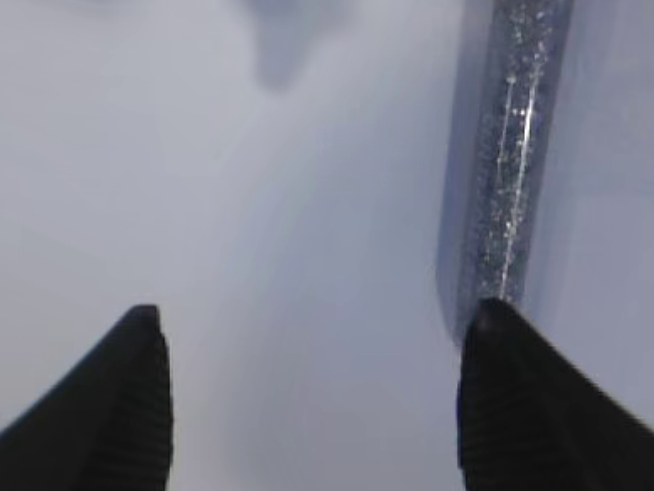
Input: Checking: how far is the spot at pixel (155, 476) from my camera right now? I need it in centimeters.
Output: 11.1 cm
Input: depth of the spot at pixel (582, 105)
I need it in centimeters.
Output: 16.6 cm
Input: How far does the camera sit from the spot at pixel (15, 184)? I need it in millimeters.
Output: 187 mm
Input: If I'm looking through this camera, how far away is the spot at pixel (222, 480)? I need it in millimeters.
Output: 239 mm
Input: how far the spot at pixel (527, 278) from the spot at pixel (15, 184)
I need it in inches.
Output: 4.6 in
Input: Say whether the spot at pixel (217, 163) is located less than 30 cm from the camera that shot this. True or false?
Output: true
